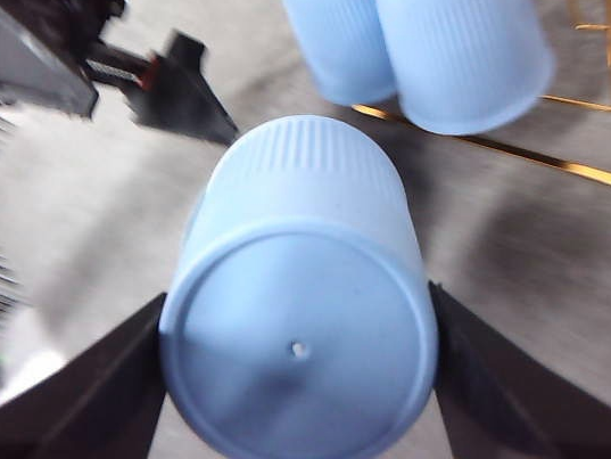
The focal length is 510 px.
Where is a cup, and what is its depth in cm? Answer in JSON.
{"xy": [299, 327], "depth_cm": 9.6}
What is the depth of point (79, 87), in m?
0.245
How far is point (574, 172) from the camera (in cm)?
27.5
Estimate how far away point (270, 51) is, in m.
0.496
